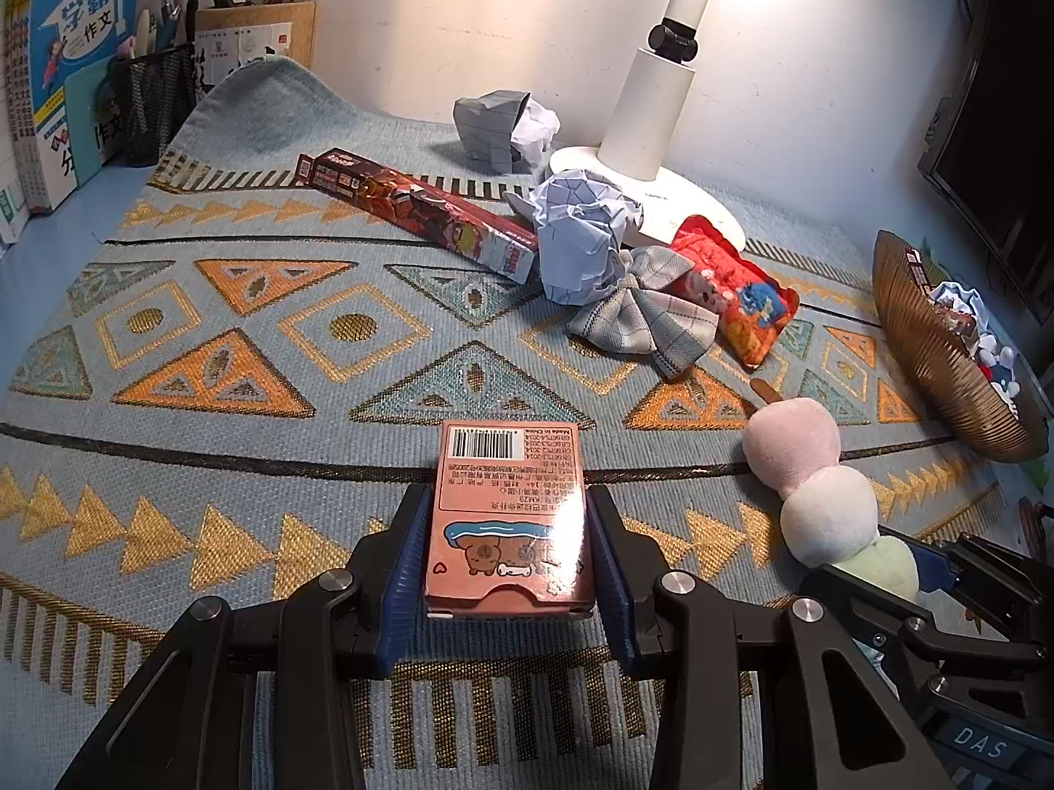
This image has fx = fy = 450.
### If the arm on the image's left takes whichever of the two is further left, which does it take, the plush or the plaid bow?
(A) the plush
(B) the plaid bow
B

### With the least rotation, the arm should get the plush off the edge of the image. Should the camera yaw right or left?
(A) right
(B) left
B

